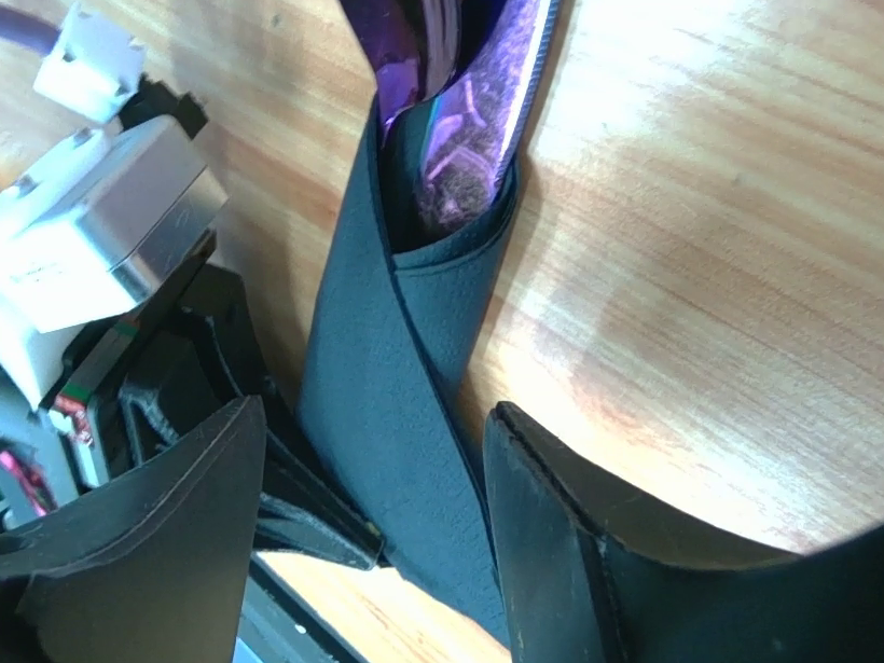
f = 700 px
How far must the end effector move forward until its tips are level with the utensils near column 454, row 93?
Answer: 4.3 centimetres.
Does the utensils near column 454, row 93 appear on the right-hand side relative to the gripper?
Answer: Yep.
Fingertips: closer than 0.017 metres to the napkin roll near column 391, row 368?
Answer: Nope.
